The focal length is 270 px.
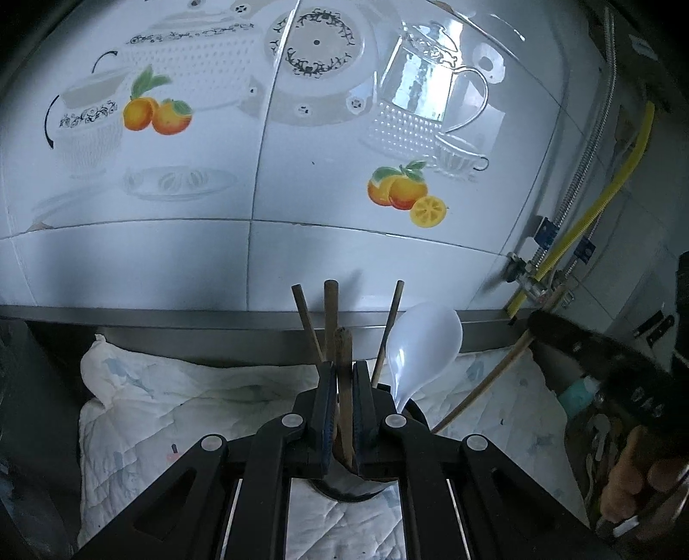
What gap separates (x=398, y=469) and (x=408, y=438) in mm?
11

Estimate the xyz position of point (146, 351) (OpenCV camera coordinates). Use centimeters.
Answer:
(-23.0, 6.1, 24.0)

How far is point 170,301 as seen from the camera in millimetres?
244

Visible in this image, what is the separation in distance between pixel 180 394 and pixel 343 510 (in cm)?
24.2

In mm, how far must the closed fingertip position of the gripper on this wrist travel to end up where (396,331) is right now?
129

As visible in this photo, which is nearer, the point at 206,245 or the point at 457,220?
the point at 206,245

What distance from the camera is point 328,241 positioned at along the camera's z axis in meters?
0.256

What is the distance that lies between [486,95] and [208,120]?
0.258 meters

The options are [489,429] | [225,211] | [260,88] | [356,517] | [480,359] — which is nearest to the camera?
[260,88]

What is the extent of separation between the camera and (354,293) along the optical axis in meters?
0.312

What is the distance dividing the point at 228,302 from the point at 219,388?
0.378 feet

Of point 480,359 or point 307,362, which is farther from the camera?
point 480,359

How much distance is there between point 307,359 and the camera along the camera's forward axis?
0.321m

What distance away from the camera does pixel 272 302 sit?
0.287 meters

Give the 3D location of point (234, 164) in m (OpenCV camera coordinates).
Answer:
(-0.089, -0.108, 0.181)

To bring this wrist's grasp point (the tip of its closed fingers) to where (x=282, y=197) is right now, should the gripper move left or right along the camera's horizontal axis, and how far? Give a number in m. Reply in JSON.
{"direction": "left", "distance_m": 0.054}

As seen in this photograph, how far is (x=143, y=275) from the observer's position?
0.214 meters

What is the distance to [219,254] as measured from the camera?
23.0 centimetres

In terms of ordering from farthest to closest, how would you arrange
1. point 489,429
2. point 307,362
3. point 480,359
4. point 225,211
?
point 480,359, point 489,429, point 307,362, point 225,211

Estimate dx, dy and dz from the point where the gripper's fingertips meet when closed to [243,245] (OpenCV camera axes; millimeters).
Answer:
(-95, -84, 101)

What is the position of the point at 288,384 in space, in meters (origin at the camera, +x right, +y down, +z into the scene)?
(-0.073, 0.112, 0.326)

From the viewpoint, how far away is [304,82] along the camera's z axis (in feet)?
0.494

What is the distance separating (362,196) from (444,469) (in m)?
0.223

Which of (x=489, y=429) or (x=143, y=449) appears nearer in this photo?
(x=143, y=449)

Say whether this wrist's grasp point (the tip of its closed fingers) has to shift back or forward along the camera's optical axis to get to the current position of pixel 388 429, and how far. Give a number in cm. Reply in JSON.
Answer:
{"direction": "back", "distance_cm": 5.4}

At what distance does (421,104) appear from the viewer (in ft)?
0.596

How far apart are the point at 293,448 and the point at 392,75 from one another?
25.3 cm
